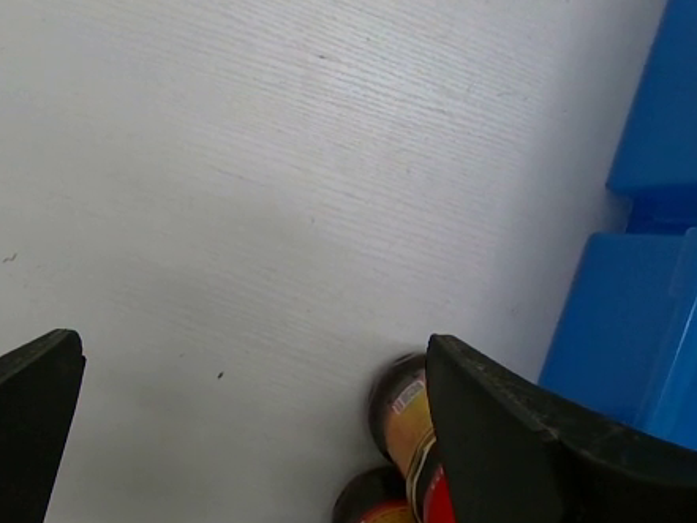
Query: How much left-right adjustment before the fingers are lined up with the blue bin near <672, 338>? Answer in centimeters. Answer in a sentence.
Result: Relative to the jaws, the side-to-side position of the blue bin near <672, 338> is 15.8 centimeters right.
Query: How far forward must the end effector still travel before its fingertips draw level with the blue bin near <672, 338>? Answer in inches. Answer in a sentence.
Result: Moving straight along its axis, the tool tip reaches the level of the blue bin near <672, 338> after 2.0 inches.
